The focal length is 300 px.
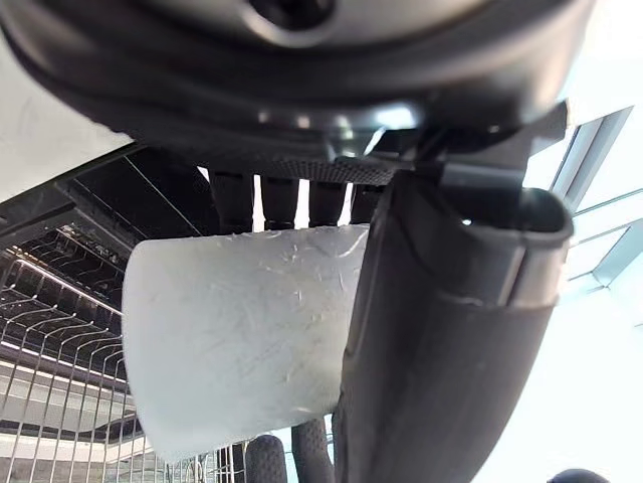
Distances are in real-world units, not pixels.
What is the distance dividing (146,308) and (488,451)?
3.64 inches

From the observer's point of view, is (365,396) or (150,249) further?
(150,249)

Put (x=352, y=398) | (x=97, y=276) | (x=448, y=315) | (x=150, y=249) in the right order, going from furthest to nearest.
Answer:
(x=97, y=276)
(x=150, y=249)
(x=352, y=398)
(x=448, y=315)

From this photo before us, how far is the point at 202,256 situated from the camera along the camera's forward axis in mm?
101

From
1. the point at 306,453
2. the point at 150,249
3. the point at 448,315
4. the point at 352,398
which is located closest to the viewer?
the point at 448,315

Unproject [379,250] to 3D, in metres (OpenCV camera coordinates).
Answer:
(0.009, -0.001, 0.062)

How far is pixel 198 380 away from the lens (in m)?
0.089

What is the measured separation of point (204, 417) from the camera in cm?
9.0

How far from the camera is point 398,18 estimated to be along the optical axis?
0.044m

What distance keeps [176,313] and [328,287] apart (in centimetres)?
4.6

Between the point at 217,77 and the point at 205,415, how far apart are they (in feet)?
0.293

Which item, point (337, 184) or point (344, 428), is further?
point (337, 184)

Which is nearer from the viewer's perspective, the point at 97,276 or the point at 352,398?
the point at 352,398

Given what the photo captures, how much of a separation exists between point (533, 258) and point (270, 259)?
0.259 ft

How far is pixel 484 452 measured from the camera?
6.2 cm

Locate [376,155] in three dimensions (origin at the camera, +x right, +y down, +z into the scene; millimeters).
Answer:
(9, -22, 70)

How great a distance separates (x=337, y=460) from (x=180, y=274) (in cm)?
7.2

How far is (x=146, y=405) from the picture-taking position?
8.4cm

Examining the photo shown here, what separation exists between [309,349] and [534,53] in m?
0.089

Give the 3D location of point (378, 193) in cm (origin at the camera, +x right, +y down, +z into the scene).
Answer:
(1.8, -2.5, 12.7)

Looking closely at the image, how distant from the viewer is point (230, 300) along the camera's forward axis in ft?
0.318

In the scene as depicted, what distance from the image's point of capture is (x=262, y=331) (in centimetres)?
9.7

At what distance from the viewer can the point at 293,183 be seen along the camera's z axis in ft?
0.387
